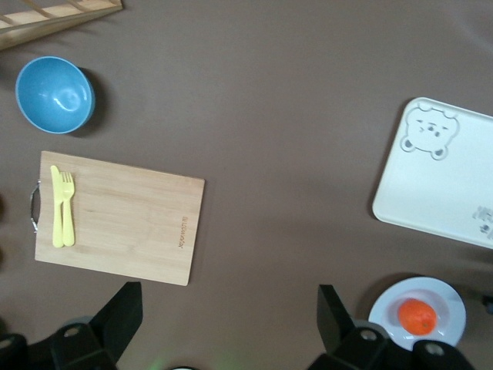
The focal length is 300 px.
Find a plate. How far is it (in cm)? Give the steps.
Pixel: (451, 304)
Opposite edges: (369, 317), (464, 308)
Apparent size = sqrt((464 - 369)^2 + (317 - 308)^2) = 95 px
Physical size: about 22.3 cm
Depth = focal length * physical size / apparent size = 300 * 22.3 / 95 = 70.4 cm
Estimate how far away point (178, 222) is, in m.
0.625
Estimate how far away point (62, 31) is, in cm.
56.4
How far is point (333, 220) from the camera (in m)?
0.646
